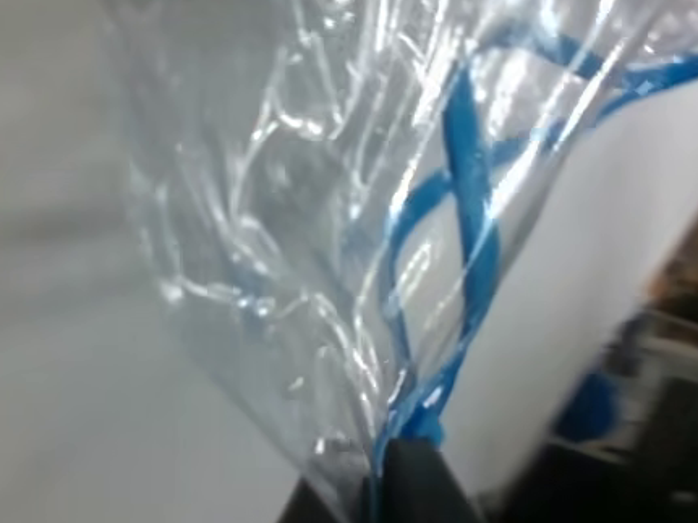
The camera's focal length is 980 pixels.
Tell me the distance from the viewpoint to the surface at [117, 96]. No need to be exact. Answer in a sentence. The scene depth at the surface at [117, 96] is 176 millimeters.
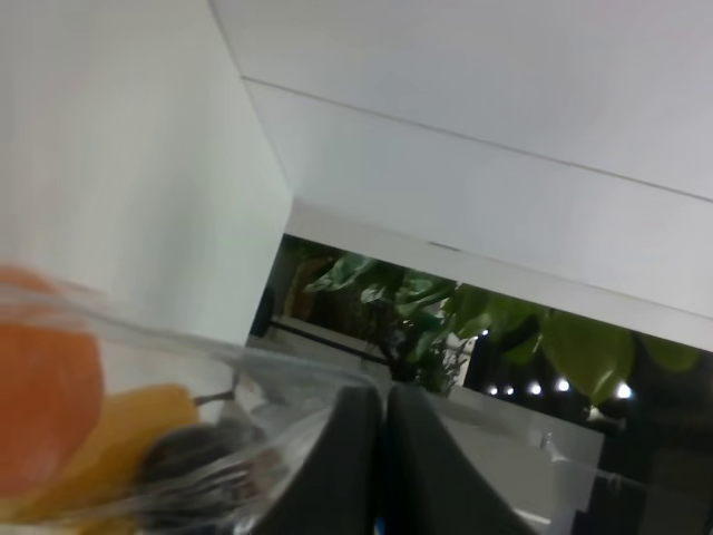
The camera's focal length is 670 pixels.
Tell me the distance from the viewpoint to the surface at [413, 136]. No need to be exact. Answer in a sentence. The scene depth at the surface at [413, 136] is 661 millimeters.
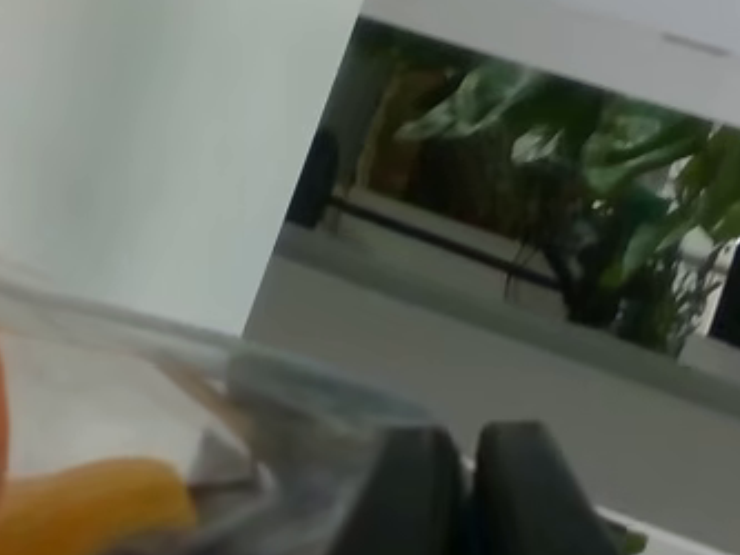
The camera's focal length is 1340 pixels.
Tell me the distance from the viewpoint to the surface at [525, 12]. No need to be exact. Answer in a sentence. The scene depth at the surface at [525, 12] is 1020 millimeters.
